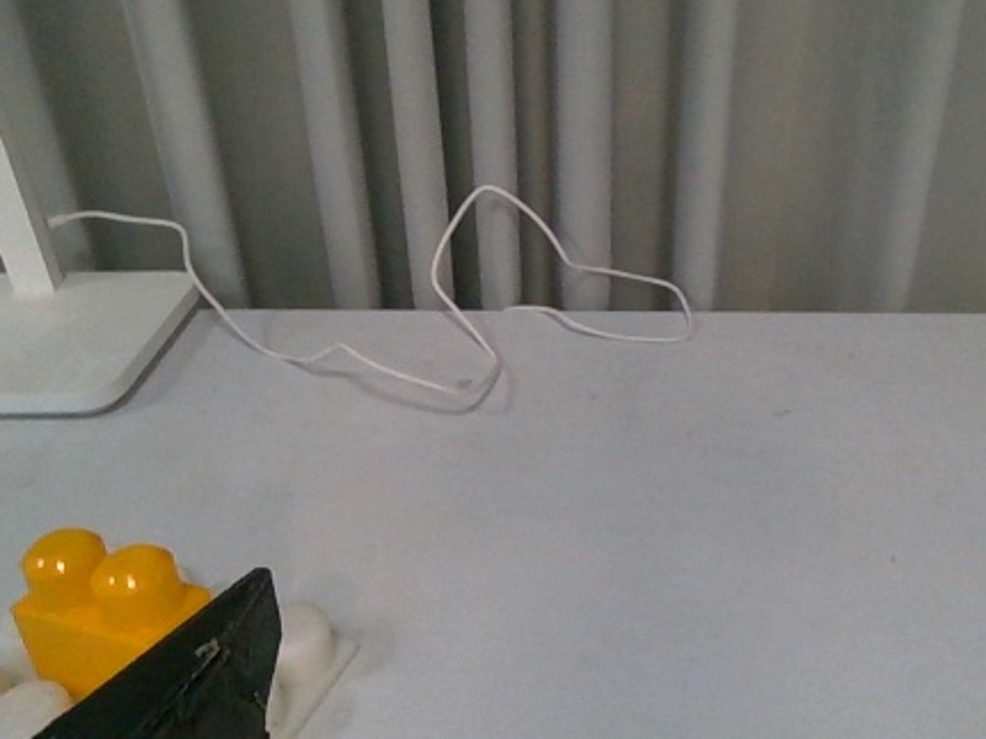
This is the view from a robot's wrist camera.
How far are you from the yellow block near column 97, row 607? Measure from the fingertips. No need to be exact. 25 cm
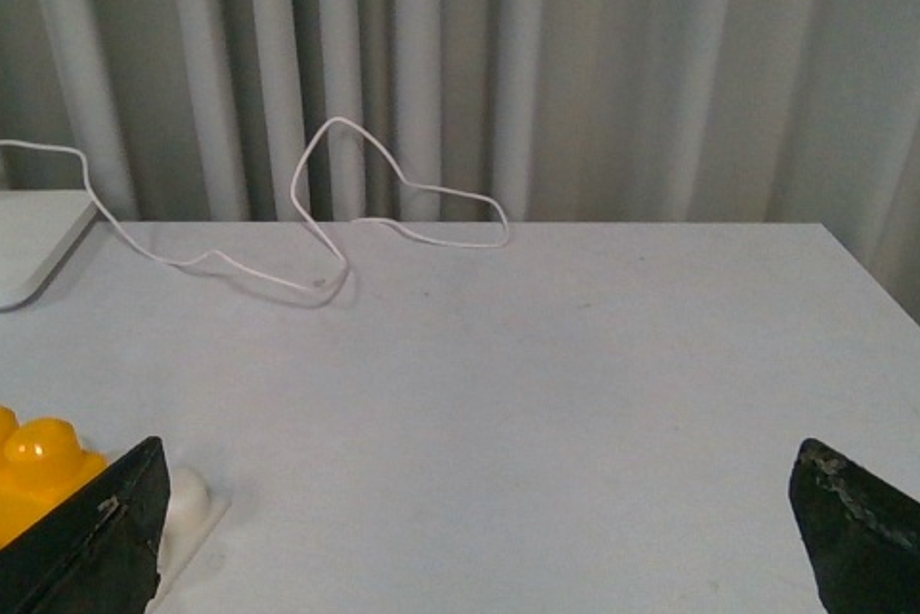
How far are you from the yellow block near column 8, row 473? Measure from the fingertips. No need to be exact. 25 cm
